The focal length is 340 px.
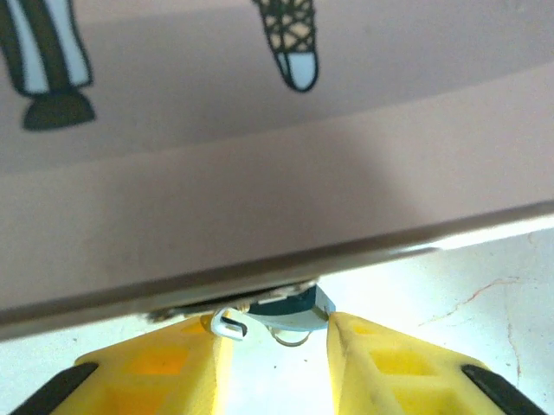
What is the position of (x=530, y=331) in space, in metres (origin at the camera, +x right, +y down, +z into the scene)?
(0.097, 0.047, 0.128)

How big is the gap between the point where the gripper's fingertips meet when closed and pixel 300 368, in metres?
0.04

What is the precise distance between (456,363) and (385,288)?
0.06 meters

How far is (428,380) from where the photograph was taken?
0.195ft

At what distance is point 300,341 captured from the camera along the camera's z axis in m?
0.12

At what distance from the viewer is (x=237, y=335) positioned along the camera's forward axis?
8.4 centimetres

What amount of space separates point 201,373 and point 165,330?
2.1cm

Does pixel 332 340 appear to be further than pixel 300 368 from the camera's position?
No

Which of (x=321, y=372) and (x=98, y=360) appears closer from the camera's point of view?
(x=98, y=360)

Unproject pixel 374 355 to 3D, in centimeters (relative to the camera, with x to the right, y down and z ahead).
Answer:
(2.1, 3.1, 7.0)

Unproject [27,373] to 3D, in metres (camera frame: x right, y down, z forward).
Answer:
(-0.083, 0.055, 0.112)

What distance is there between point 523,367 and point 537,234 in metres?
0.05

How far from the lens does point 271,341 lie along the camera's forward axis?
0.12 m

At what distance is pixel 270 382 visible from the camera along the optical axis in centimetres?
12.0

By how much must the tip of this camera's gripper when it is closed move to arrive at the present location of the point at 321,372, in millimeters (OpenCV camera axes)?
(15, 25, 27)

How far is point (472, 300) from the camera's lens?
0.13 metres

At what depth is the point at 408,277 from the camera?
0.12 m

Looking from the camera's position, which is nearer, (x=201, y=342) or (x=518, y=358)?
(x=201, y=342)

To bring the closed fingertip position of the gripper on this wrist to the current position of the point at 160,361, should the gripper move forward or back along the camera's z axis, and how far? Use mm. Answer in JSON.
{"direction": "back", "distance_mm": 21}

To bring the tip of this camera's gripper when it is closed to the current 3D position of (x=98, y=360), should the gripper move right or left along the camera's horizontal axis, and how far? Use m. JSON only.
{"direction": "left", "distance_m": 0.036}

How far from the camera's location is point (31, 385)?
112 mm

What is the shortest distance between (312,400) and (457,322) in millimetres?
60

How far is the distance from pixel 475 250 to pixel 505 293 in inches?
0.80

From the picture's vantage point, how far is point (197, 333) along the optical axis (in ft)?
0.26
